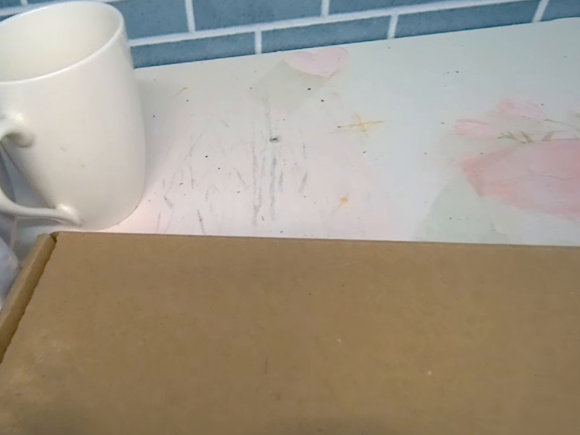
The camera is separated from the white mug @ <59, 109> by eighteen centimetres.
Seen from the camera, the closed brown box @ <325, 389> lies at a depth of fourteen centimetres.
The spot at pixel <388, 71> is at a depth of thirty-eight centimetres.
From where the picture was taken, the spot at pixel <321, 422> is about thirteen centimetres away.
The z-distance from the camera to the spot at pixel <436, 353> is fifteen centimetres.
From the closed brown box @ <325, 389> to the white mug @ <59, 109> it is sixteen centimetres.
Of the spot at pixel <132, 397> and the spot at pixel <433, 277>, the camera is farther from the spot at pixel <433, 277>.
